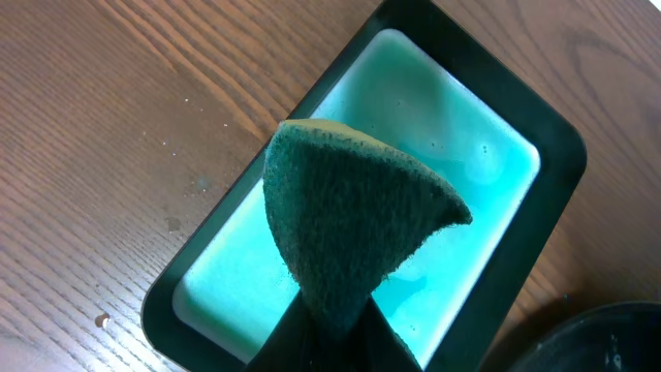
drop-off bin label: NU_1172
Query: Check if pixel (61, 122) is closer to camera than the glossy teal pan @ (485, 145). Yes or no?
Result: yes
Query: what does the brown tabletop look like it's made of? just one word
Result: wood
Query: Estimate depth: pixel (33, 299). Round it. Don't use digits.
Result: twenty centimetres
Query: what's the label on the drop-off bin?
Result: the drop-off bin's label is NU_1172.
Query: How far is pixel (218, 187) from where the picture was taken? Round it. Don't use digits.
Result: twenty-two centimetres
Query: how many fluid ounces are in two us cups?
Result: two us cups is 16 fluid ounces.
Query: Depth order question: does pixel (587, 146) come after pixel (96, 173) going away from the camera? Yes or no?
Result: yes
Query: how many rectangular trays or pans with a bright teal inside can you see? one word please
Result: one
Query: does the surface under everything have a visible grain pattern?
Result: yes, it does
